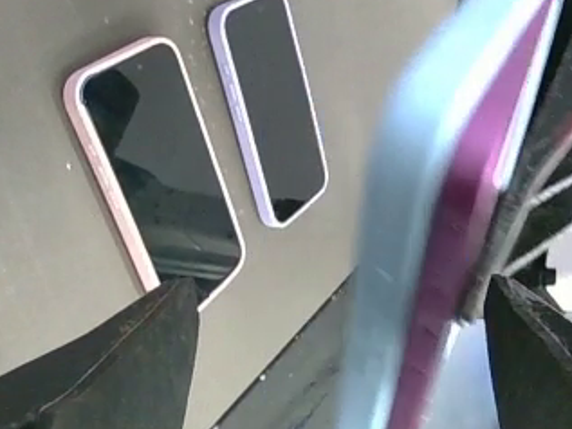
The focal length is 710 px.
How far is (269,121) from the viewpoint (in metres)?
0.465

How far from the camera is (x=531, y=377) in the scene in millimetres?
108

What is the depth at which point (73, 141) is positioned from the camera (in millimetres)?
353

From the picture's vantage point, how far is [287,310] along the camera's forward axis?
0.512 meters

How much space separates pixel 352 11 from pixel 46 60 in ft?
0.983

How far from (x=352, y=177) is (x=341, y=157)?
0.96 inches

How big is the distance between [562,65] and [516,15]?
0.087 m

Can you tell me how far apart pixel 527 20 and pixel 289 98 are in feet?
1.205

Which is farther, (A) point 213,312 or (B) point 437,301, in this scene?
(A) point 213,312

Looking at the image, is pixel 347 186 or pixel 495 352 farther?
pixel 347 186

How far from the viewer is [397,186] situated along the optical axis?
0.107 metres

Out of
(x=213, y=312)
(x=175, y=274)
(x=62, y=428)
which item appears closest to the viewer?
(x=62, y=428)

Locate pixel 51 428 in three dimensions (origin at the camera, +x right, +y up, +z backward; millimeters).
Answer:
(-25, -23, -78)

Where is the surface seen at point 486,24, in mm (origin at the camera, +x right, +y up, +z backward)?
(33, 32, -115)

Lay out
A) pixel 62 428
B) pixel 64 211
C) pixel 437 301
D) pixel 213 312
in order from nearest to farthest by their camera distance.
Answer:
pixel 62 428 → pixel 437 301 → pixel 64 211 → pixel 213 312

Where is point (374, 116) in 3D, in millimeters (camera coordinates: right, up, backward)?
(77, 86, -609)

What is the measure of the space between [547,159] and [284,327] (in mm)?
341

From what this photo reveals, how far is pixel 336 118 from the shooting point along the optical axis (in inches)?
21.91

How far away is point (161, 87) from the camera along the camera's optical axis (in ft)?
1.258

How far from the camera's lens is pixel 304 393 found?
0.528m

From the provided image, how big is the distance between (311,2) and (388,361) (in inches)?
16.67

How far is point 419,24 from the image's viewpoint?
678mm

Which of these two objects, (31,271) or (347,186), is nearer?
(31,271)
